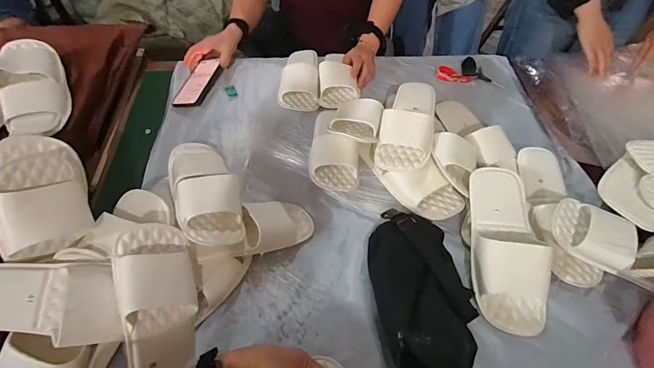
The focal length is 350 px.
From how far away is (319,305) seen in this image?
54.3 centimetres

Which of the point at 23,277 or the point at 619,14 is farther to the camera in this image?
the point at 619,14

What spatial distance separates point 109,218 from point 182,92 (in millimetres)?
387

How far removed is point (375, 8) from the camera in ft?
3.06

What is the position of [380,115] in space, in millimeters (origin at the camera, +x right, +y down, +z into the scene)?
(106, -134, 676)

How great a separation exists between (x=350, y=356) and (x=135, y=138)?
0.62 meters

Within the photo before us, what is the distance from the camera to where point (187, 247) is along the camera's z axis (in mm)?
513

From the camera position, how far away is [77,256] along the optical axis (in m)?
0.49

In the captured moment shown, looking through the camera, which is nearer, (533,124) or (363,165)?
(363,165)

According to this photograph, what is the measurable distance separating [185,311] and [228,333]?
74mm

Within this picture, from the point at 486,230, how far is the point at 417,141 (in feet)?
0.65

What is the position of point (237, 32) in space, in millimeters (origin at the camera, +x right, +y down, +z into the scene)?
(-226, -385, 878)

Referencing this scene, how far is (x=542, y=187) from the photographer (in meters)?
0.66

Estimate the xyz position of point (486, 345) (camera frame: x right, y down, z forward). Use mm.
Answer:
(232, 234, 502)

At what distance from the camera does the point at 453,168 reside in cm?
67.6

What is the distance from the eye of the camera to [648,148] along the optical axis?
0.65m

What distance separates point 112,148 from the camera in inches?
29.11

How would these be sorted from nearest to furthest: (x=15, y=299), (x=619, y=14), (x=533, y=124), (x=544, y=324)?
(x=15, y=299)
(x=544, y=324)
(x=533, y=124)
(x=619, y=14)

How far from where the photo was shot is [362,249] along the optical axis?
1.952 feet

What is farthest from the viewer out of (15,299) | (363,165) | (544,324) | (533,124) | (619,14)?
(619,14)

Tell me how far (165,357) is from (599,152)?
88.5 cm

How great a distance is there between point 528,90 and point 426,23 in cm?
58.7
